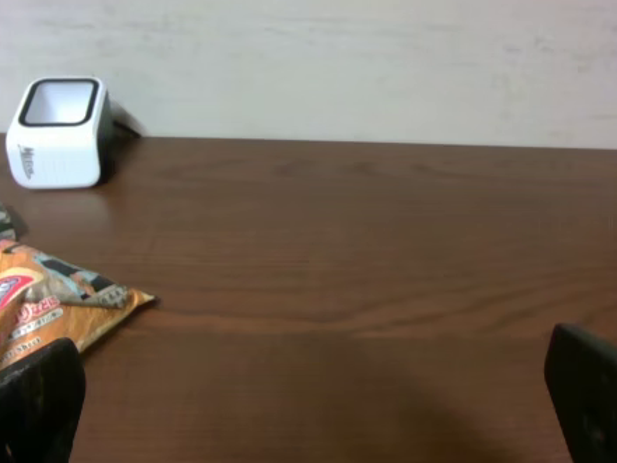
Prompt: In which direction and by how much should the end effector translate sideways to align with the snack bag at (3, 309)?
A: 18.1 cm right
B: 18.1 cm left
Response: B

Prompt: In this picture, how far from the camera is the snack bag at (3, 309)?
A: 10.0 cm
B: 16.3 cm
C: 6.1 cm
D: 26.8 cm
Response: D

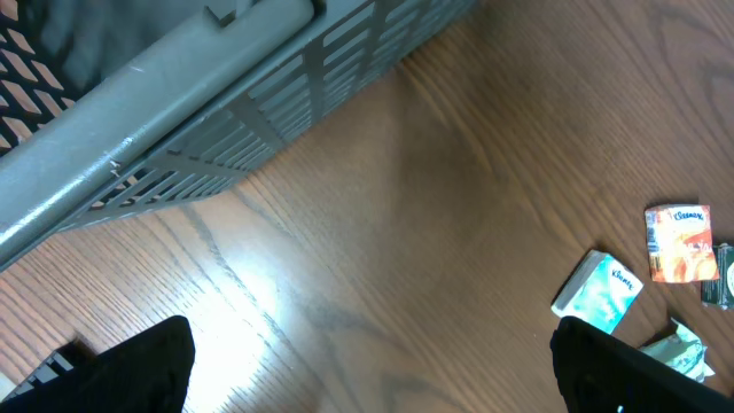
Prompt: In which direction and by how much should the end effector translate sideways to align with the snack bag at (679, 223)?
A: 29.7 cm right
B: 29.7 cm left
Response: A

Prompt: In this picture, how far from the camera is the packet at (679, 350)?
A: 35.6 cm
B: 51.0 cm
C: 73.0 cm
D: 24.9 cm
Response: A

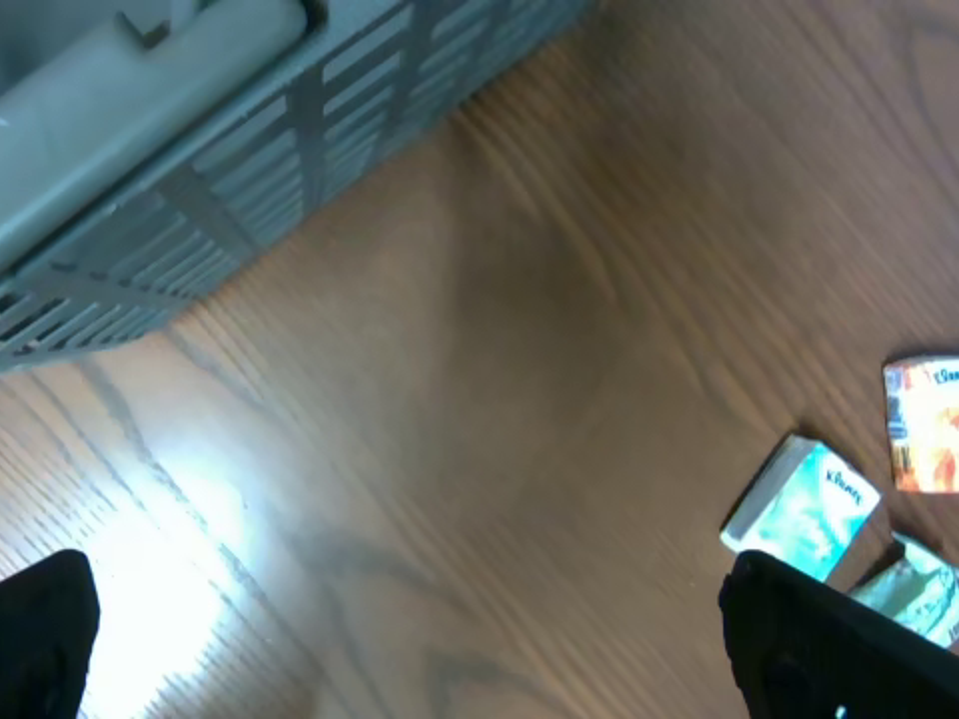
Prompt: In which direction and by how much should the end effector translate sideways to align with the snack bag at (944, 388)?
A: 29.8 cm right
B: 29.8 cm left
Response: A

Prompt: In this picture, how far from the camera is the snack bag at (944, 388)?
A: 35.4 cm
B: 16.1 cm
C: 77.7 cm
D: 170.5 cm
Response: A

